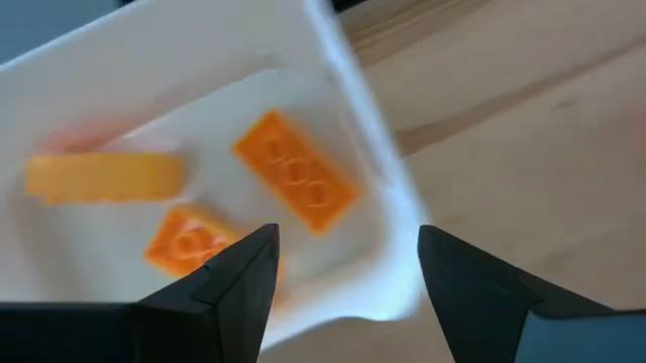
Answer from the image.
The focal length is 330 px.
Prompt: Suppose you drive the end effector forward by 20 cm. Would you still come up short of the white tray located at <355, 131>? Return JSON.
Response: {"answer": false}

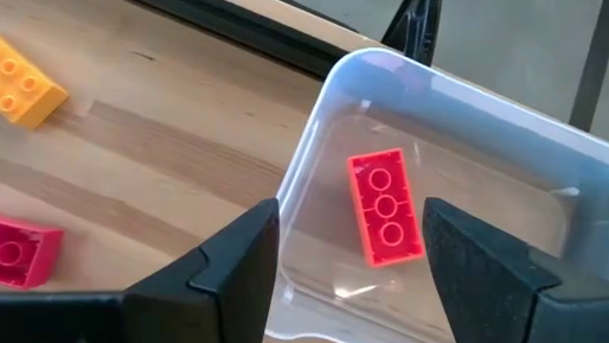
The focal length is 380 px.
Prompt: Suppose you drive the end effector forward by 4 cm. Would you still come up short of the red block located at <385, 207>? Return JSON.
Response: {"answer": true}

